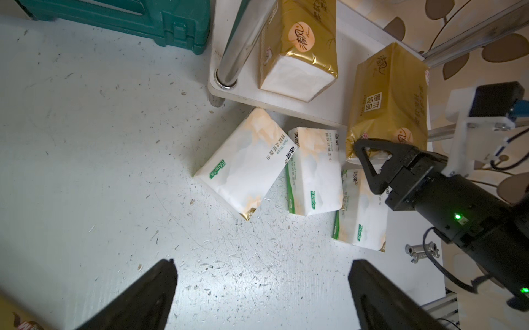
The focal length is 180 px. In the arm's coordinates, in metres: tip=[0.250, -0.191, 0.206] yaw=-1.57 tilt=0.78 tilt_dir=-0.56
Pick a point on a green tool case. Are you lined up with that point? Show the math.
Green tool case: pixel (173, 22)
Where the gripper would land, going straight down: (201, 223)
Offset right in the image ≈ -0.054 m
Offset up in the image ≈ 0.239 m
Image right, in the arm's axes = (cos(yaw), sin(yaw)) = (cos(-1.57), sin(-1.57)) = (0.001, -1.000)
Image up, in the arm's axes = (-sin(yaw), cos(yaw)) = (1.000, 0.001)
Move = offset right × image right + offset up × image up = -0.054 × (0.001, -1.000) + 0.239 × (1.000, 0.001) = (0.239, 0.054) m
Target = tip + move = (0.250, -0.191) + (0.239, 0.054) = (0.489, -0.137) m
Distance to move = √(0.239² + 0.054²) = 0.245 m
Lined up (within 0.02 m)? 0.245 ≥ 0.02, so no
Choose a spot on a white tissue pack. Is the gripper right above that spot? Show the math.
White tissue pack: pixel (239, 173)
Where the gripper would land, going straight down: (201, 223)
Offset right in the image ≈ 0.036 m
Offset up in the image ≈ 0.063 m
Image right, in the arm's axes = (cos(yaw), sin(yaw)) = (cos(-1.57), sin(-1.57)) = (0.001, -1.000)
Image up, in the arm's axes = (-sin(yaw), cos(yaw)) = (1.000, 0.001)
Move = offset right × image right + offset up × image up = 0.036 × (0.001, -1.000) + 0.063 × (1.000, 0.001) = (0.063, -0.036) m
Target = tip + move = (0.250, -0.191) + (0.063, -0.036) = (0.313, -0.227) m
Distance to move = √(0.063² + (-0.036)²) = 0.073 m
Lined up (within 0.02 m)? 0.073 ≥ 0.02, so no
